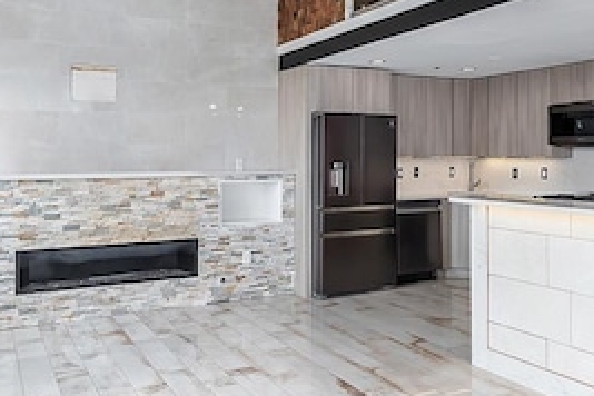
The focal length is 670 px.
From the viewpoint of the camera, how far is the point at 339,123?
22.1 feet

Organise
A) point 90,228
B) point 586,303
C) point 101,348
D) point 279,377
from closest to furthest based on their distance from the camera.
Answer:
point 586,303 < point 279,377 < point 101,348 < point 90,228

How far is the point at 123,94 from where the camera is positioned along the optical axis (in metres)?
6.49

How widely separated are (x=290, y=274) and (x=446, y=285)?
172 cm

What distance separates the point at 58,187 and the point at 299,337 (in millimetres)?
2458

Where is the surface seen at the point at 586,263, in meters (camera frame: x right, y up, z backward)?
(1.62, -0.37, -3.64)

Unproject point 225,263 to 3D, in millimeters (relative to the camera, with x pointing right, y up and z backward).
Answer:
(-690, -652, -6657)

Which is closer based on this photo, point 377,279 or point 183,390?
point 183,390

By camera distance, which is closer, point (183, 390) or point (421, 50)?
point (183, 390)

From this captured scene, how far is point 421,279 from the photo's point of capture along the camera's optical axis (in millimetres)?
7491

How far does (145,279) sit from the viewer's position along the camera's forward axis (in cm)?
629

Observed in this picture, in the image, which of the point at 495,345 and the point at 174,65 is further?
the point at 174,65

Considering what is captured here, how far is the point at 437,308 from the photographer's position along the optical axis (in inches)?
244

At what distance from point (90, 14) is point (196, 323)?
3.04 m

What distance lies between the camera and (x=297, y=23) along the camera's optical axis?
6708mm

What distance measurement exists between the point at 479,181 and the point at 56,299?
507cm

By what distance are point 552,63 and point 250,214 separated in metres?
3.49

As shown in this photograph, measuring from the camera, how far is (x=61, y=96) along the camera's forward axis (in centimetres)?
623

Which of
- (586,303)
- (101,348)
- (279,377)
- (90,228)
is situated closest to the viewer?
(586,303)

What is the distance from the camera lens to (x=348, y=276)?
269 inches

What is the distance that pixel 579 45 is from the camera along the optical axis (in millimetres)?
5614

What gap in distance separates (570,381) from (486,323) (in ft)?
2.36

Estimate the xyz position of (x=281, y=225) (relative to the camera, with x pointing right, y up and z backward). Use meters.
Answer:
(-0.15, -0.29, -6.93)
